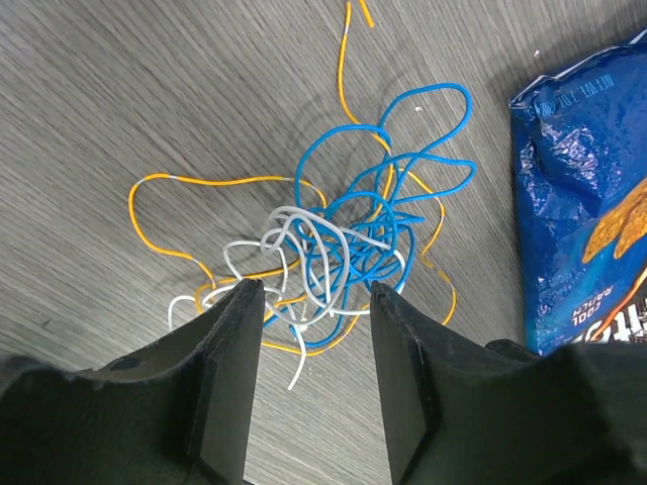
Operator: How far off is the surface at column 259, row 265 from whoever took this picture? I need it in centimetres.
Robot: Looks like 19.3 cm.
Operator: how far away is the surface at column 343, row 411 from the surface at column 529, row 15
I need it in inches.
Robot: Around 9.7 in.
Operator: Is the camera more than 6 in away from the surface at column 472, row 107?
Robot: yes
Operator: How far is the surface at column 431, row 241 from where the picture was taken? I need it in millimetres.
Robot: Depth: 225 mm.
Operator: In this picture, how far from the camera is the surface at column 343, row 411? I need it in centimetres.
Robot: Depth: 25.5 cm.
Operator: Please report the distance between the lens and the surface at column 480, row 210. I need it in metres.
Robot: The surface at column 480, row 210 sits about 0.229 m away.
